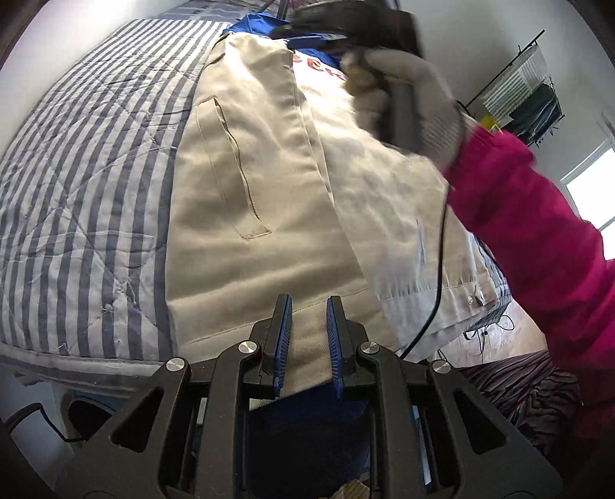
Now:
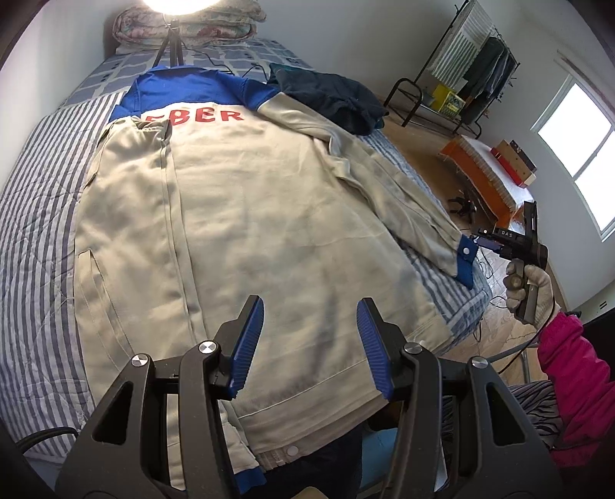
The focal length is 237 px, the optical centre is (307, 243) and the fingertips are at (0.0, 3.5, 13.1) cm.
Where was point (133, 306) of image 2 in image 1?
[260, 165]
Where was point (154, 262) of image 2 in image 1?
[283, 143]
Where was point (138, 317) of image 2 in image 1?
[264, 177]
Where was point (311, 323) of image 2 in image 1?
[413, 240]
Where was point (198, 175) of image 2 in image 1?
[320, 102]
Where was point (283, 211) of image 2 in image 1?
[388, 154]
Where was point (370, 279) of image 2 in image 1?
[448, 228]
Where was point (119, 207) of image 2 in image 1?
[248, 89]
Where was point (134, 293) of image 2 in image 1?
[264, 154]
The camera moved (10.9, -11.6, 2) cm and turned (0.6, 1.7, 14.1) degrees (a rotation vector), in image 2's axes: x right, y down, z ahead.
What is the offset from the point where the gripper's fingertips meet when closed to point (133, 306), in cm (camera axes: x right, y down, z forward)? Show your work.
In image 1: (260, 165)
Lens distortion: too large to triangulate
Depth by eye ≈ 17.9 cm
Right of the camera ≈ -17.1 cm
Down from the camera ≈ 6.1 cm
Offset = (right, down, depth) - fingertips = (-17.1, 6.1, 17.9) - (0.0, 3.5, 13.1) = (-17.1, 2.6, 4.8) cm
Between the fingers? no
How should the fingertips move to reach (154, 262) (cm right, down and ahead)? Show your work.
In image 1: (283, 143)
Lens distortion: too large to triangulate
Depth by eye ≈ 21.0 cm
Right of the camera ≈ -16.1 cm
Down from the camera ≈ 2.0 cm
Offset = (right, down, depth) - fingertips = (-16.1, 2.0, 21.0) - (0.0, 3.5, 13.1) = (-16.1, -1.5, 7.9) cm
Between the fingers? no
